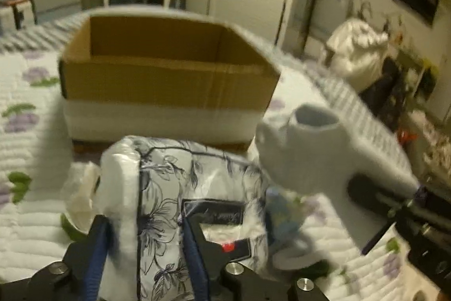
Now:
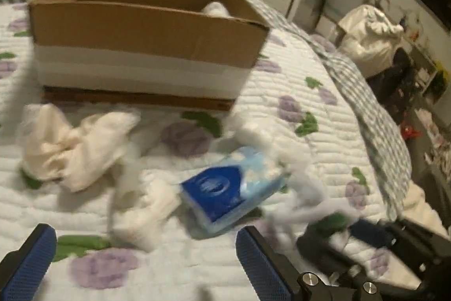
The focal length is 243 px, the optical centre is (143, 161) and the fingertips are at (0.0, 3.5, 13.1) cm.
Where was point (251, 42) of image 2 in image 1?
[264, 89]
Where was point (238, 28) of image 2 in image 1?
[253, 78]
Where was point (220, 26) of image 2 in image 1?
[236, 78]
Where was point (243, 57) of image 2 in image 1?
[258, 103]
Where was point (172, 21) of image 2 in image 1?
[192, 78]
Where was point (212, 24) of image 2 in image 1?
[229, 76]
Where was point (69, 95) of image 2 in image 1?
[99, 148]
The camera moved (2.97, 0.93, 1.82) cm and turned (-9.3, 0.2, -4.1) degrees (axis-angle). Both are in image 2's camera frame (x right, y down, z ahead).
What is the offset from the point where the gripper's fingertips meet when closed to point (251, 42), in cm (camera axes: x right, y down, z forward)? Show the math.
In image 1: (264, 89)
Lens distortion: significant, but it mostly cancels in the depth
With the camera's turn undone = (264, 89) rotated by (9.3, -0.2, 4.1) degrees = (277, 53)
Disparity in x = 277 − 251 = 26 px
Pixels from centre = 277 − 143 = 134 px
Depth = (focal length × move right − pixels from centre × move ahead) / disparity = (243 × 2.97 − 134 × 1.82) / 26 = (721.71 − 243.88) / 26 = 477.83 / 26 = 18.4 cm
Right of the camera ≈ 9.6 cm
Down from the camera ≈ -10.7 cm
From the fingertips = (right, down, depth) − fingertips = (9.6, -10.7, 18.4) − (0.0, 3.5, 13.1) = (9.6, -14.2, 5.3) cm
Is that point where the fingertips would close? no
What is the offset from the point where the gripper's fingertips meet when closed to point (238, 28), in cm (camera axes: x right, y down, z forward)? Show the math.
In image 1: (253, 78)
Lens distortion: significant, but it mostly cancels in the depth
With the camera's turn undone = (253, 78) rotated by (9.3, -0.2, 4.1) degrees = (267, 40)
Disparity in x = 267 − 238 = 29 px
Pixels from centre = 267 − 143 = 124 px
Depth = (focal length × move right − pixels from centre × move ahead) / disparity = (243 × 2.97 − 124 × 1.82) / 29 = (721.71 − 225.68) / 29 = 496.03 / 29 = 17.1 cm
Right of the camera ≈ 7.9 cm
Down from the camera ≈ -11.2 cm
From the fingertips = (right, down, depth) − fingertips = (7.9, -11.2, 17.1) − (0.0, 3.5, 13.1) = (7.9, -14.7, 4.0) cm
Is that point where the fingertips would close? no
